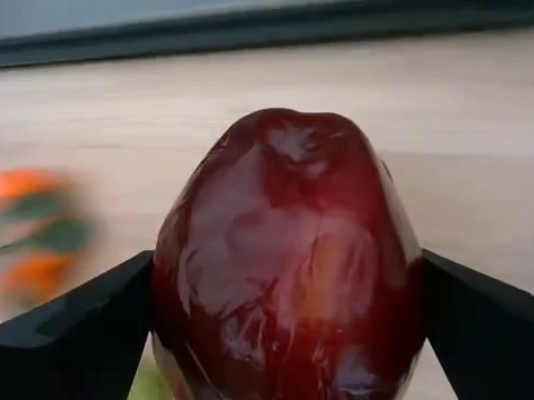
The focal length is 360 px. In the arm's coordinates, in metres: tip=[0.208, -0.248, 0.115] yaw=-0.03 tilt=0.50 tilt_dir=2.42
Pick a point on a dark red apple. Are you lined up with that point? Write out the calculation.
Dark red apple: pixel (285, 283)
Where the gripper would land: (280, 263)
Gap right in the image ≈ 0.011 m
Gap up in the image ≈ 0.004 m
Image right, in the arm's axes = (cos(yaw), sin(yaw)) = (cos(-0.03), sin(-0.03)) = (1.000, -0.030)
Image up, in the arm's axes = (-sin(yaw), cos(yaw)) = (0.030, 1.000)
Move = gap right * image right + gap up * image up = 0.011 * (1.000, -0.030) + 0.004 * (0.030, 1.000) = (0.011, 0.004) m
New position = tip + move = (0.208, -0.248) + (0.011, 0.004) = (0.219, -0.244) m
Length of the move = sqrt(0.011^2 + 0.004^2) = 0.012 m
Lined up (within 0.02 m)? 0.012 < 0.02, so yes
